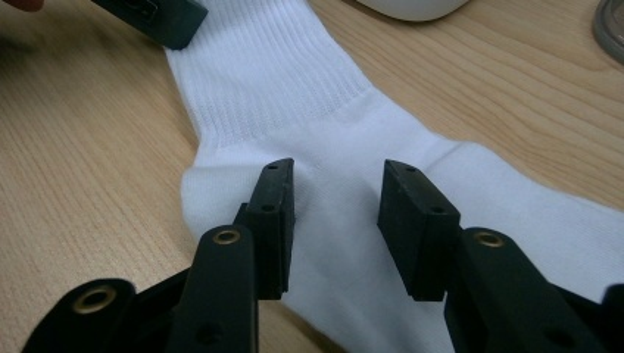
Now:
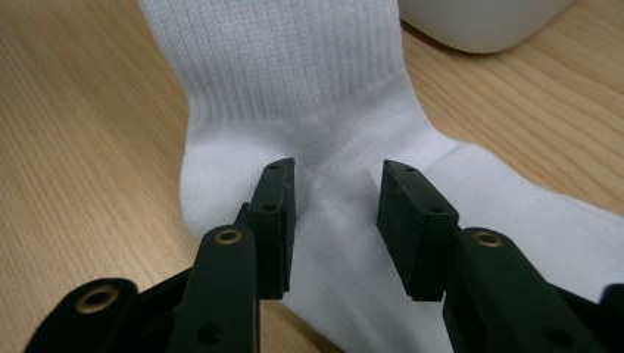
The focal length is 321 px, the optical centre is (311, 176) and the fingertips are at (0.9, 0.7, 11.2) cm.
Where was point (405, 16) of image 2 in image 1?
out of view
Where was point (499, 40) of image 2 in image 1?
[433, 9]
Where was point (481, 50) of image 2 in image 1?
[418, 18]
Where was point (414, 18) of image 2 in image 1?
out of view
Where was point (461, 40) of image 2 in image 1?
[399, 10]
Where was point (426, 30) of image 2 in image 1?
[368, 3]
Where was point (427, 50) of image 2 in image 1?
[372, 22]
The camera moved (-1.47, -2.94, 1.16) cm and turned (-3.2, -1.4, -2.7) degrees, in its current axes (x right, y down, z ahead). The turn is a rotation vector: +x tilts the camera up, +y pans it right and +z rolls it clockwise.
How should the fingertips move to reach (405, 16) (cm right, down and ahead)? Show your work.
Match in image 1: out of view, so can't triangulate
Depth by eye ≈ 15.1 cm
Right of the camera = (x - centre x) * depth / focal length = (405 - 311) * 15.1 / 321 = 4.4 cm
Down from the camera = (y - centre y) * depth / focal length = (16 - 176) * 15.1 / 321 = -7.5 cm
Offset = (right, down, depth) - fingertips = (4.4, -7.5, 15.1) - (0.9, 0.7, 11.2) = (3.5, -8.2, 3.9) cm
If I closed now, would that point be between the fingertips? no
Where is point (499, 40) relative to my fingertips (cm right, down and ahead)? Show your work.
Match in image 1: (433, 9)
Lens distortion: small
Without the rotation = (433, 9) rotated by (3.2, 1.4, 2.7) degrees = (455, -10)
Disparity in y = -10 - 40 = -50 px
Pixels from centre = -10 - 176 = -186 px
Depth = (focal length * move down - pixels from centre * move ahead) / disparity = (321 * (-2.94) - (-186) * 1.16) / (-50) = (-943.74 - (-215.76)) / (-50) = -727.98 / (-50) = 14.6 cm
Right of the camera ≈ 8.7 cm
Down from the camera ≈ -6.3 cm
Offset = (right, down, depth) - fingertips = (8.7, -6.3, 14.6) - (0.9, 0.7, 11.2) = (7.8, -7.0, 3.4) cm
If I closed now, would that point be between the fingertips? no
